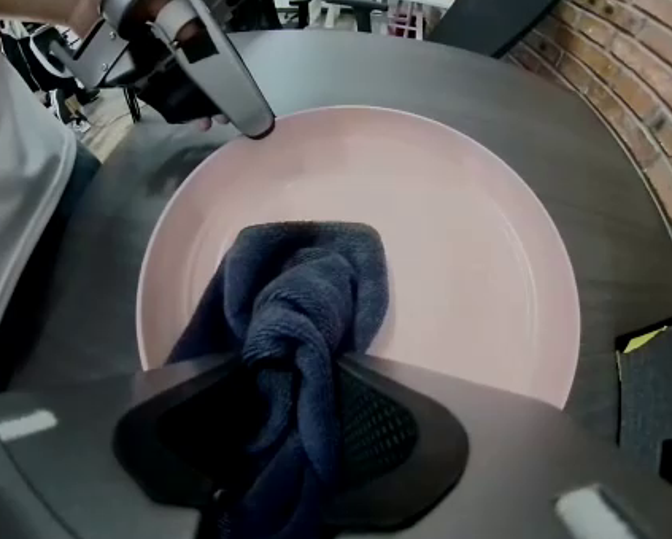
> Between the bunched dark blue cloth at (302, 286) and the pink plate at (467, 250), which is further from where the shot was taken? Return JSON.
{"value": "pink plate"}
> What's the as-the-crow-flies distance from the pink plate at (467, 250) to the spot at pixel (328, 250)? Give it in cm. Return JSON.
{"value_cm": 10.1}
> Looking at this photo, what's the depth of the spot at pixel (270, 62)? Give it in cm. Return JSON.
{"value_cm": 25.7}
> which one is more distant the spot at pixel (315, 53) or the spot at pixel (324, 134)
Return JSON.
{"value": "spot at pixel (315, 53)"}
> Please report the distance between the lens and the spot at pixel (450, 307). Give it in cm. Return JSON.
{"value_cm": 14.2}
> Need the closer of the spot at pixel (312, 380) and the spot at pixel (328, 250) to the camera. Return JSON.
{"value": "spot at pixel (312, 380)"}
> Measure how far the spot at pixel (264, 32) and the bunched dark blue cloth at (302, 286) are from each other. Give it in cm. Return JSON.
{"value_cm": 51.9}
